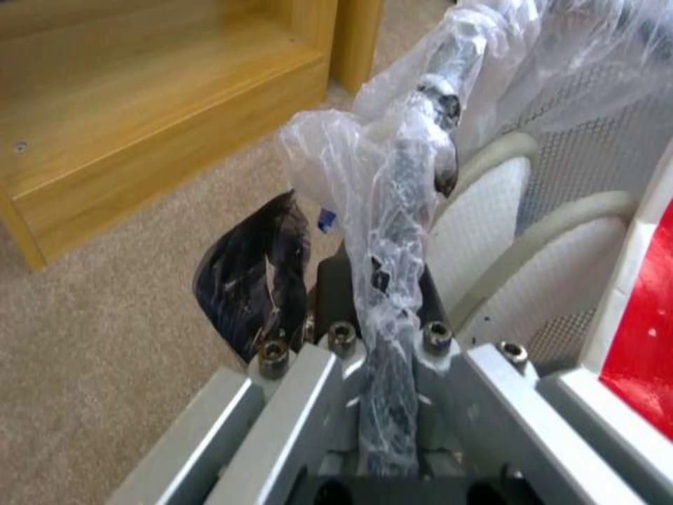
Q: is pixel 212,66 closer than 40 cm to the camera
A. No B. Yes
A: A. No
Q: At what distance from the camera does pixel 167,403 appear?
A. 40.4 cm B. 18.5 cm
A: A. 40.4 cm
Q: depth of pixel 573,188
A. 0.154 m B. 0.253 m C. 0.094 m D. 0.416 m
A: A. 0.154 m
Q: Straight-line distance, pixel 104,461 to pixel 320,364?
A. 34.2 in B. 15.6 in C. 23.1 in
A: B. 15.6 in
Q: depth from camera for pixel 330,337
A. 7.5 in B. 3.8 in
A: B. 3.8 in
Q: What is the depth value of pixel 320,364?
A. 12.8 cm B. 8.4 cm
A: B. 8.4 cm
